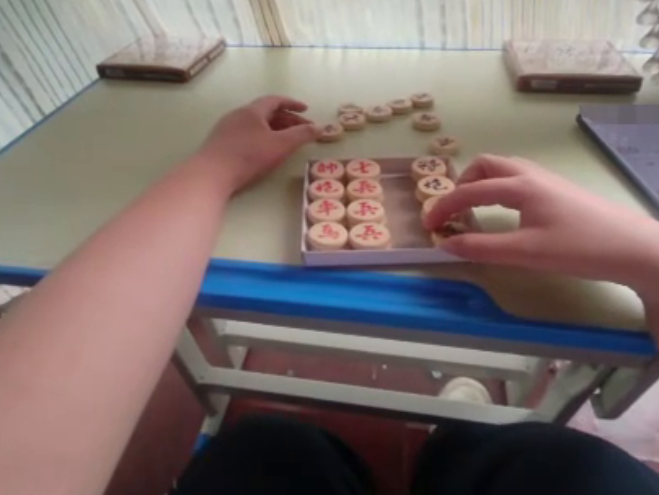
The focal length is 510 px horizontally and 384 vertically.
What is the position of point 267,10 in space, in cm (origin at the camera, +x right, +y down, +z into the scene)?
(-7.8, -37.9, 54.7)

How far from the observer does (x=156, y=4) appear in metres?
0.549

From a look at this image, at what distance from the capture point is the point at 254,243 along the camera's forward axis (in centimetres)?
36.2

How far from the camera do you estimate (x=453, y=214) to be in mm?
328

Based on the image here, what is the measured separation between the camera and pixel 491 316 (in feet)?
1.097

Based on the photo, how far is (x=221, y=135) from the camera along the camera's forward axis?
37.1 centimetres

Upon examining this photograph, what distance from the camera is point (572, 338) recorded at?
1.090ft

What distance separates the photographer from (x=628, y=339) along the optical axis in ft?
1.058

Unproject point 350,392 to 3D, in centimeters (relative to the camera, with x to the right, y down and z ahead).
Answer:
(2.8, 26.2, 88.9)

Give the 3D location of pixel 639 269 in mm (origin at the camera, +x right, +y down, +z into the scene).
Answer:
(148, 11, 264)

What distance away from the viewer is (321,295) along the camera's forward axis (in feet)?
1.128

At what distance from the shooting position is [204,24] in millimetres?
580
